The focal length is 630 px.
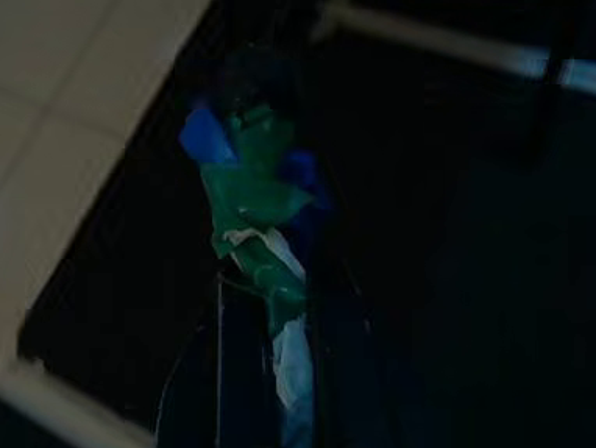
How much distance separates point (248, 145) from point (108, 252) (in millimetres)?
778

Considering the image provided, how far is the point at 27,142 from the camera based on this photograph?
0.954 m

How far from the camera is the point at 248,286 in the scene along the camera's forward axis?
0.085 metres

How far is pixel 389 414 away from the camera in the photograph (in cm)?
7.4

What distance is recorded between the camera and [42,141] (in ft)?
3.108

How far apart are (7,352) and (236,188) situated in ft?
2.746

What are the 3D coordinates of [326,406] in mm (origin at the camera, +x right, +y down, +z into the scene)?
(3, 20, 74)

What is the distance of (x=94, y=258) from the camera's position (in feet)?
2.712

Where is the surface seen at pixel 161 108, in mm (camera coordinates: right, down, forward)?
(-196, -165, 881)

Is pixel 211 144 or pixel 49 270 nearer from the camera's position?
pixel 211 144

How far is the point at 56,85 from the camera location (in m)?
0.988

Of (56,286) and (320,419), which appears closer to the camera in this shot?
(320,419)

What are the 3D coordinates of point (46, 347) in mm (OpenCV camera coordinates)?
(-325, 159, 797)

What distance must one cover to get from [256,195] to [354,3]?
86.0 cm

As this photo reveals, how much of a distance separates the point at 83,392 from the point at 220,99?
74.8 cm

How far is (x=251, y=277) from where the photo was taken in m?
0.085

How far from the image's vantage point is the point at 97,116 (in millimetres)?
940

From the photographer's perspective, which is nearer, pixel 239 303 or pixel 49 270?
pixel 239 303

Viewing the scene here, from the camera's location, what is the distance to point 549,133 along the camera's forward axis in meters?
0.759

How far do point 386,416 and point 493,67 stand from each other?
2.636ft

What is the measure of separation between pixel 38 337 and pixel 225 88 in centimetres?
80.7
